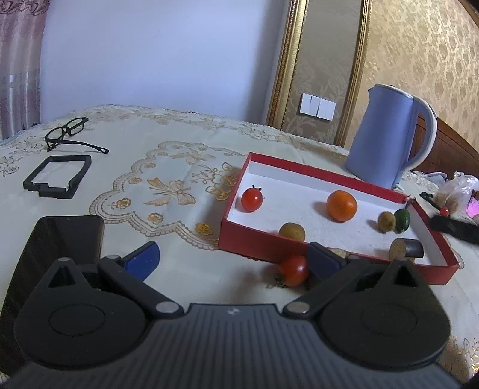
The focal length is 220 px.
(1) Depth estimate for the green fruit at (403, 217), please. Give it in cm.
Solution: Roughly 26.7 centimeters
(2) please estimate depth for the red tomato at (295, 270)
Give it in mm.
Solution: Roughly 165 millimeters
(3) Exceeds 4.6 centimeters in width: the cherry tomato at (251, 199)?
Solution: No
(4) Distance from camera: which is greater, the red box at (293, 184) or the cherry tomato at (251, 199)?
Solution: The red box
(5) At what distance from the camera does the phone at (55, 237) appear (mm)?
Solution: Roughly 150 millimeters
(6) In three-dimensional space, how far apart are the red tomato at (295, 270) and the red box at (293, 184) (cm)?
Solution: Roughly 19.9 centimeters
